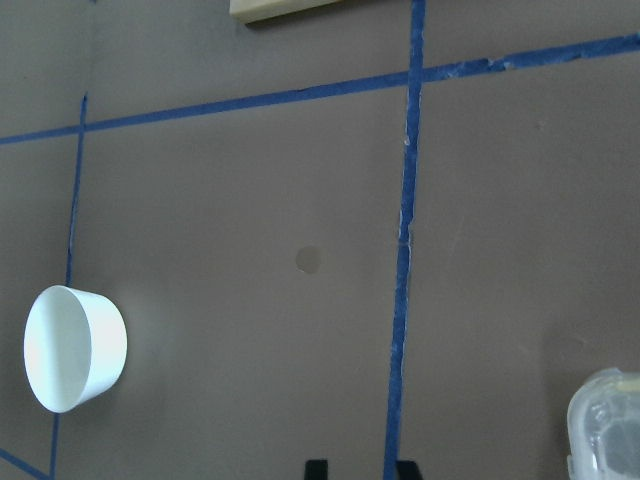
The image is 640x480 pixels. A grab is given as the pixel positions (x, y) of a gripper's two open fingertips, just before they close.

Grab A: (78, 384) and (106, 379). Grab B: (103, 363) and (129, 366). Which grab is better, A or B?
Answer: B

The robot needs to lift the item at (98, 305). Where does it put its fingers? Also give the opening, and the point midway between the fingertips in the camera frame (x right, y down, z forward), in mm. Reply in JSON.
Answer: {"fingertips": [[73, 424], [84, 352]], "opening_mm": 76, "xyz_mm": [-252, 156, 480]}

